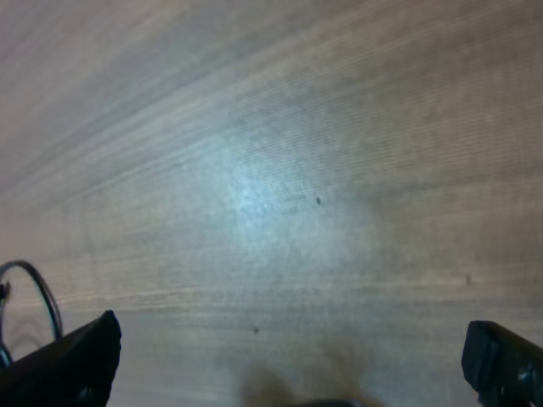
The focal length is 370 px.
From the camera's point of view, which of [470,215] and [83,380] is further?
[470,215]

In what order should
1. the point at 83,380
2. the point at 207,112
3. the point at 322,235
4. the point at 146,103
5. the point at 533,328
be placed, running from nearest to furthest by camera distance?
the point at 83,380
the point at 533,328
the point at 322,235
the point at 207,112
the point at 146,103

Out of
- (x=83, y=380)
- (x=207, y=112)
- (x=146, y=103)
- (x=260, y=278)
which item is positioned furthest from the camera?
(x=146, y=103)

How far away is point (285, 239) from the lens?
21.5 centimetres

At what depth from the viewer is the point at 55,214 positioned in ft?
1.216

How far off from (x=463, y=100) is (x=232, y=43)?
14.6 cm

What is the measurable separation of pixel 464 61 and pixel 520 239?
8.1 cm

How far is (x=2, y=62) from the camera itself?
0.431 meters

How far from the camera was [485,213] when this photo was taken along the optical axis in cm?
15.4

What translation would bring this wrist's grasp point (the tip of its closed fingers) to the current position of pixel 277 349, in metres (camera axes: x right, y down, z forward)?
(-0.002, 0.054, 0.126)

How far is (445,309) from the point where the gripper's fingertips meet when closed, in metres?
0.103

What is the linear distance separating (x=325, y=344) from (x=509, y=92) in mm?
154

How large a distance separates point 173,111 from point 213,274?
0.119 m

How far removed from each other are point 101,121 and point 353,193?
0.238m

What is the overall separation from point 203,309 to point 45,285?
0.224 metres

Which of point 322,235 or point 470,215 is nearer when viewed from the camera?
point 470,215

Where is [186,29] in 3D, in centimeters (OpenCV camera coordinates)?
(-5.9, -12.1, 25.9)

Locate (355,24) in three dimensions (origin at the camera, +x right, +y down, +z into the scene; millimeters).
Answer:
(44, -93, 186)

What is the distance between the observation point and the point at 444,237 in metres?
0.164

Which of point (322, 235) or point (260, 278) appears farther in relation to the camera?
point (260, 278)

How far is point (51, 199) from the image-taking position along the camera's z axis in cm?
37.4

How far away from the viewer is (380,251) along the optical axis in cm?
18.2

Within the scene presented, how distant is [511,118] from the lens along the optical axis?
0.482 ft

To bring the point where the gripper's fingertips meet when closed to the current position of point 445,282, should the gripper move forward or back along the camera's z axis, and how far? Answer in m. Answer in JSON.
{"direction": "forward", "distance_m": 0.070}

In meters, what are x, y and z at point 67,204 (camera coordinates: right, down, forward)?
(-0.191, 0.001, 0.357)

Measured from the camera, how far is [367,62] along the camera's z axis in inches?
7.22

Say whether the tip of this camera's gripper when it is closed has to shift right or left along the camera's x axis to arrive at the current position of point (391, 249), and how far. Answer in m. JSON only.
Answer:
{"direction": "right", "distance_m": 0.054}
